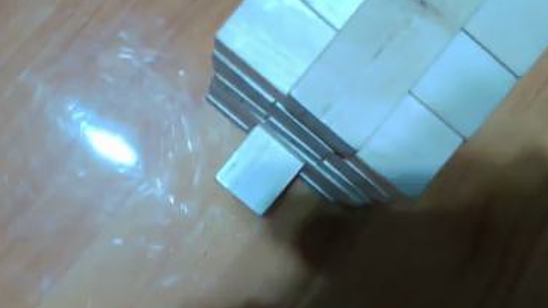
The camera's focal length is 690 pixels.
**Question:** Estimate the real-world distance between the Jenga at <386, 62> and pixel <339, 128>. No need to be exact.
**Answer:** Approx. 0.02 metres

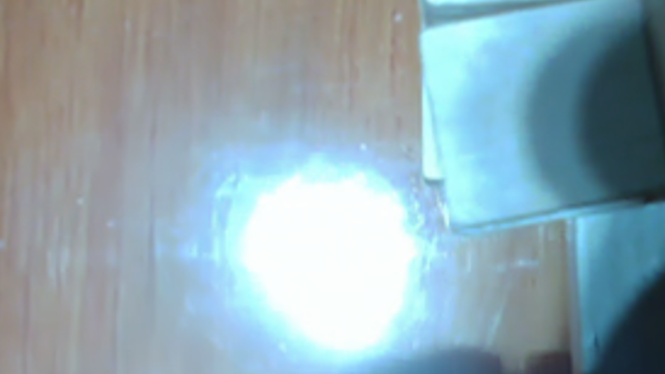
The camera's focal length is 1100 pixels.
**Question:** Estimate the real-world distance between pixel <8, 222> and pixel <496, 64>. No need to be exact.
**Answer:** Approx. 0.15 metres

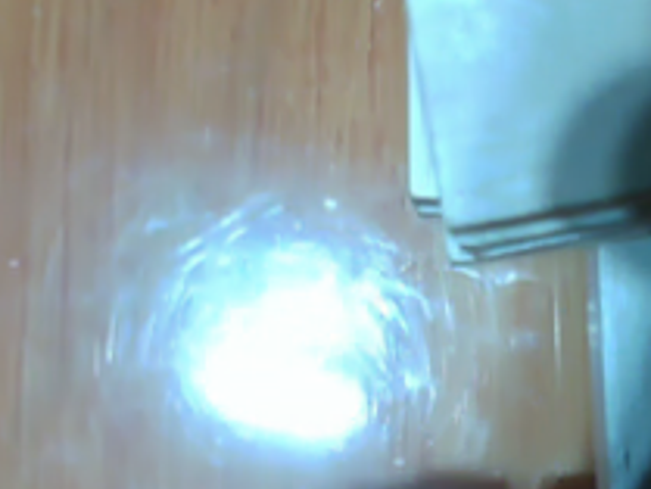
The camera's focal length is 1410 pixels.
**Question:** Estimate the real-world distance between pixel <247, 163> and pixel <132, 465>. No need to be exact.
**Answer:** Approx. 0.06 metres

